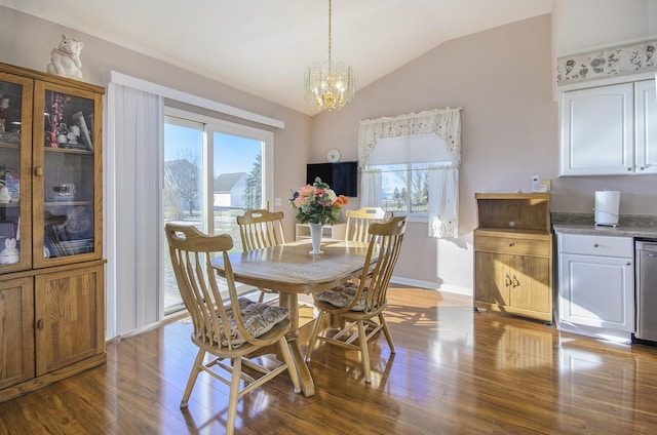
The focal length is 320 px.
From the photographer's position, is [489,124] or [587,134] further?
[489,124]

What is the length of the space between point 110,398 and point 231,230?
6.88 feet

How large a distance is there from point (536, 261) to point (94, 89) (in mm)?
3900

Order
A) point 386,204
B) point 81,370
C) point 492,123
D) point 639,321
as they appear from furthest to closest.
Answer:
1. point 386,204
2. point 492,123
3. point 639,321
4. point 81,370

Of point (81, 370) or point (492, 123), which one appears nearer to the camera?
point (81, 370)

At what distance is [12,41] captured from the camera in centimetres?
215

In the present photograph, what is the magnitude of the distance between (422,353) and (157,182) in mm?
2703

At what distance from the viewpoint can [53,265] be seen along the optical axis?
6.88ft

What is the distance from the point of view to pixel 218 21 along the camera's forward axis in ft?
9.12

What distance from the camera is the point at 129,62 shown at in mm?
2768

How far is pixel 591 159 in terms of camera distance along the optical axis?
3004mm

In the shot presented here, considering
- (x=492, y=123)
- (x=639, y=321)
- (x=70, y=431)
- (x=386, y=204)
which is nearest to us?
(x=70, y=431)

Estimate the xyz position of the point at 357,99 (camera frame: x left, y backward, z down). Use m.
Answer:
(-0.42, -4.69, -1.72)

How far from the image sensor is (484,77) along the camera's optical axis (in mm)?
3818

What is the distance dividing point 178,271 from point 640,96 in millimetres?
3863

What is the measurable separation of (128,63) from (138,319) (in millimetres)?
2221

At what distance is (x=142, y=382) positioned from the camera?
2.10 meters

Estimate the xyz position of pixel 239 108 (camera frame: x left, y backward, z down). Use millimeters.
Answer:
(1055, -3852, -1299)

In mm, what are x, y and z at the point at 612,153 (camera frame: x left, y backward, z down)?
(-2562, -2926, -579)

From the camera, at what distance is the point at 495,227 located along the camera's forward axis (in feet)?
12.1

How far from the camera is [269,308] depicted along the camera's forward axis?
202cm

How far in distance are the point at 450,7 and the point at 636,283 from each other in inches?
121

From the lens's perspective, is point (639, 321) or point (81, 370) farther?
point (639, 321)
